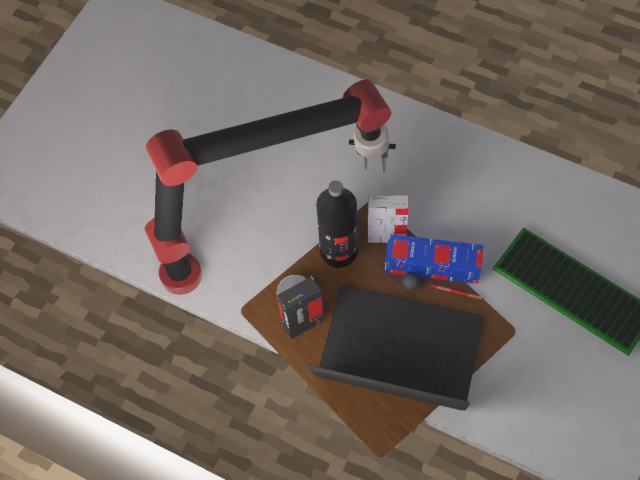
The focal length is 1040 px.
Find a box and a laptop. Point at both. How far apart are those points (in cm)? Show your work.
Box: pixel (386, 216), depth ≈ 233.5 cm
Laptop: pixel (401, 347), depth ≈ 232.4 cm
Difference across the image ≈ 29.5 cm
Depth difference = 233.5 − 232.4 = 1.1 cm
Straight-line distance = √(difference across the image² + depth difference²) = √(29.5² + 1.1²) = 29.5 cm
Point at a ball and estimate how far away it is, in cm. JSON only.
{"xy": [411, 281], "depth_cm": 236.4}
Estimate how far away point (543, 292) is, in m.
2.369
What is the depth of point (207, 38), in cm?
274.2
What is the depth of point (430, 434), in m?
2.953
